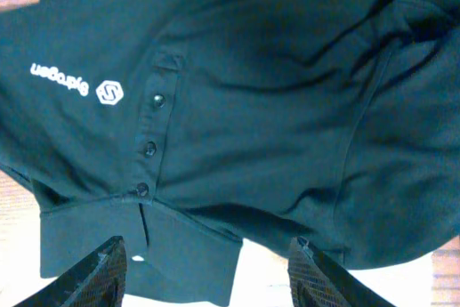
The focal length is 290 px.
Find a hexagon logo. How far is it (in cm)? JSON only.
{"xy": [108, 91], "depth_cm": 27.7}
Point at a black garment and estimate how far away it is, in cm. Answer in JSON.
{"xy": [291, 123], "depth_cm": 26.6}
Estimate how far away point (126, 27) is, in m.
0.278
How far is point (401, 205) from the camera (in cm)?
24.8
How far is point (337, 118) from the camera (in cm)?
25.8
